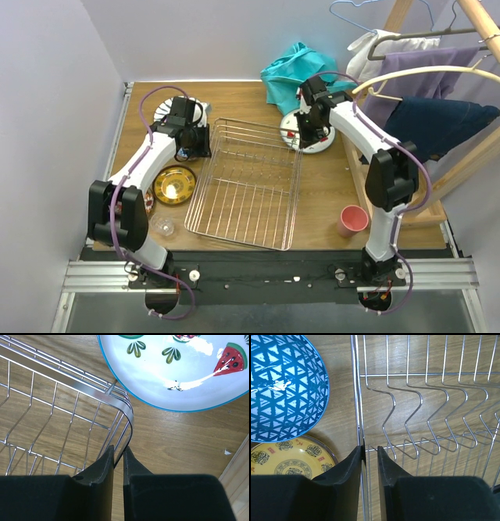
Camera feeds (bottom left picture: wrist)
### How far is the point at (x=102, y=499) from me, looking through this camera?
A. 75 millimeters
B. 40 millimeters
A

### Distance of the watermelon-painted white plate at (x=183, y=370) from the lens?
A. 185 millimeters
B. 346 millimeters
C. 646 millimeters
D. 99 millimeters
A

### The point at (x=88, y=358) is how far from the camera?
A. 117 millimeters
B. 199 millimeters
B

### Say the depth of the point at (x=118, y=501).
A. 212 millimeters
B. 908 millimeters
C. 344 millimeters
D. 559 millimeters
C

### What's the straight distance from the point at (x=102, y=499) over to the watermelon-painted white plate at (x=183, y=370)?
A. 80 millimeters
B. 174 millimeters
B

